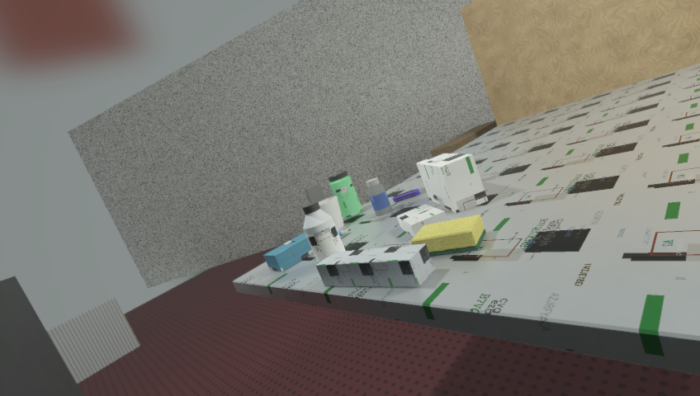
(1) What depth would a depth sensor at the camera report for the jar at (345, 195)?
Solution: ~93.7 cm
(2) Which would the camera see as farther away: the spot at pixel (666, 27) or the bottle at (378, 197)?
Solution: The spot at pixel (666, 27)
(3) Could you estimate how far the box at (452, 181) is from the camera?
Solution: ~61.9 cm
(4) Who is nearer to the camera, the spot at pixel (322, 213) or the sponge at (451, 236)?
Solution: The sponge at (451, 236)
